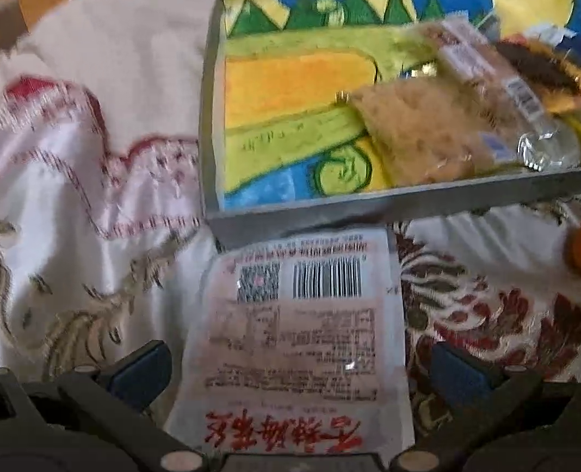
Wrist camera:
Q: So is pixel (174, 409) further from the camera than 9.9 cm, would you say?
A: yes
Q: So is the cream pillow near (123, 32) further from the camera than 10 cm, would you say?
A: yes
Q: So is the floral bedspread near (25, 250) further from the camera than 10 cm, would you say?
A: yes
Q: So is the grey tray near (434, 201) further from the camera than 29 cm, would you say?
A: no
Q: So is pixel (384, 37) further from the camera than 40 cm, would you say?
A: no
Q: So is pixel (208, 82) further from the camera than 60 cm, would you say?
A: no
